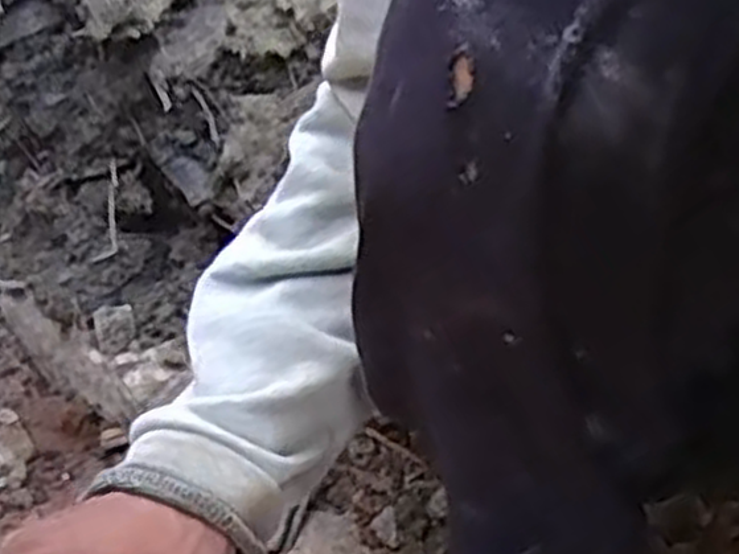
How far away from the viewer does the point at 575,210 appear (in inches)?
8.68

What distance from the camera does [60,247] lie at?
0.615m

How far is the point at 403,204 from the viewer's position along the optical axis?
0.792 feet

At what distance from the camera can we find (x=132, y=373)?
1.930 feet

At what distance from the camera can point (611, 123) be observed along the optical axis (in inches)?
8.26

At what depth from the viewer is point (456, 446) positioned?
0.325 meters

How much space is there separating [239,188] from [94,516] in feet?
0.934

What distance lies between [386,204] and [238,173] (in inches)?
13.91

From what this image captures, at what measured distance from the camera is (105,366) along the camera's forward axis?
2.005 ft

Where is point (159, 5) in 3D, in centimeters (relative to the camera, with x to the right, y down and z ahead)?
(-11.6, -14.2, 55.6)

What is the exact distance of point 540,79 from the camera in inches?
8.27

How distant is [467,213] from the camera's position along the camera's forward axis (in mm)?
230

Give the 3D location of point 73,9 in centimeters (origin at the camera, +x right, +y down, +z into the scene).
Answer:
(-16.9, -14.8, 57.6)

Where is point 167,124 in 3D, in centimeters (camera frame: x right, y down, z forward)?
(-11.9, -8.5, 58.6)
